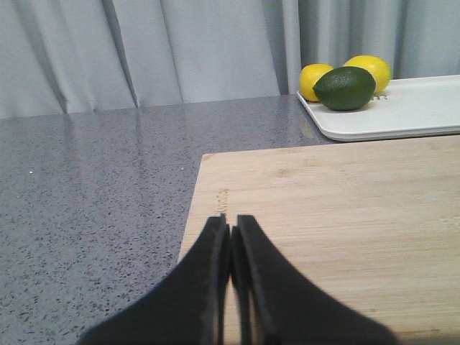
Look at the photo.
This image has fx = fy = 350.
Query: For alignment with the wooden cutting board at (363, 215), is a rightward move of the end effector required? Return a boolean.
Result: True
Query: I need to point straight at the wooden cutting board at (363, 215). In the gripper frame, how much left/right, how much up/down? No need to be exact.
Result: Right: 0.10 meters, down: 0.05 meters
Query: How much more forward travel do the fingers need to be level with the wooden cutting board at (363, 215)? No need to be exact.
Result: 0.12 meters
